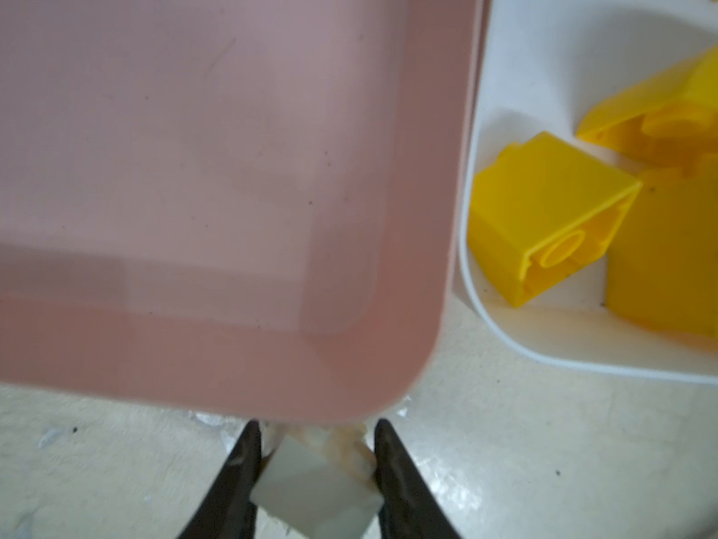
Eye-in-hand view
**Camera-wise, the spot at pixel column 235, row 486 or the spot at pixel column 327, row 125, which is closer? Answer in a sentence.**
In this photo, of the spot at pixel column 235, row 486 and the spot at pixel column 327, row 125, the one closer to the camera is the spot at pixel column 235, row 486.

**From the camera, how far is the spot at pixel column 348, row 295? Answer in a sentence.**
The spot at pixel column 348, row 295 has a depth from the camera of 4.2 inches.

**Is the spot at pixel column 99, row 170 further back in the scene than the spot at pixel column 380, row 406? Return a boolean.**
true

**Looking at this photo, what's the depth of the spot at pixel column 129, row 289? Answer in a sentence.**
From where the picture was taken, the spot at pixel column 129, row 289 is about 3.8 inches away.

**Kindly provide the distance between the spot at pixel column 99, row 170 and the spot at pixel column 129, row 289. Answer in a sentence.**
The estimated distance from the spot at pixel column 129, row 289 to the spot at pixel column 99, row 170 is 1.6 inches.

